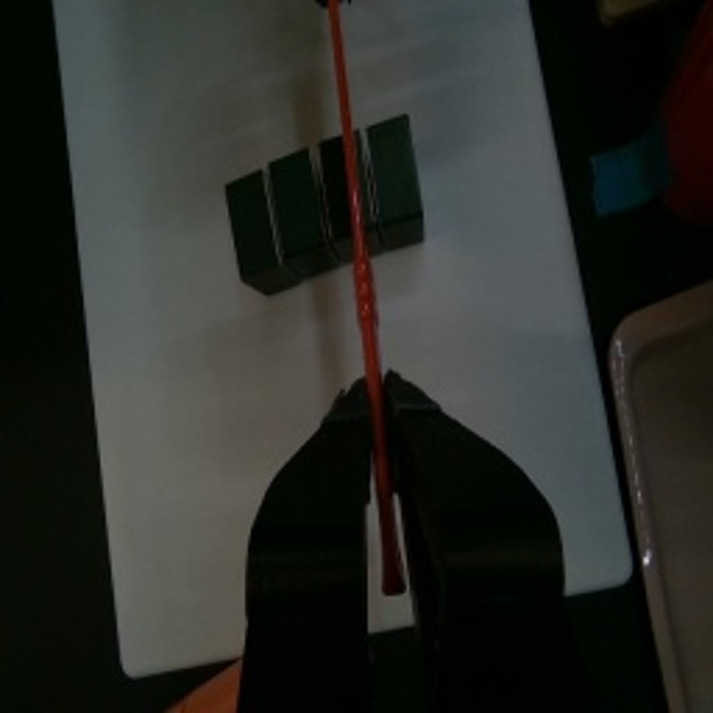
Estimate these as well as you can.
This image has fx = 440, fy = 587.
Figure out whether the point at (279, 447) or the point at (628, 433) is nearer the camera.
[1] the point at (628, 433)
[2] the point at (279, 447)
1
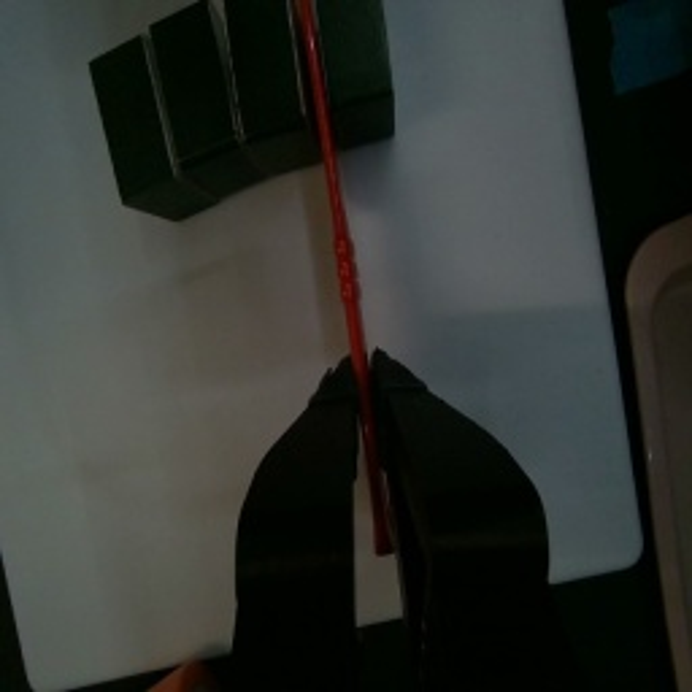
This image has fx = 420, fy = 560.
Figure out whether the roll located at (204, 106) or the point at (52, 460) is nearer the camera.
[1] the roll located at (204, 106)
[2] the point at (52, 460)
1
